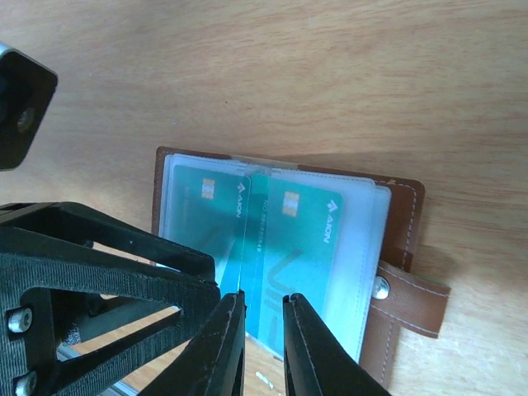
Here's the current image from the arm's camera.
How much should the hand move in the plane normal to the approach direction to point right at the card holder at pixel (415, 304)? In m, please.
right by 0.060 and down by 0.022
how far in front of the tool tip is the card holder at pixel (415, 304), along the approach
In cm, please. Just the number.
2.5
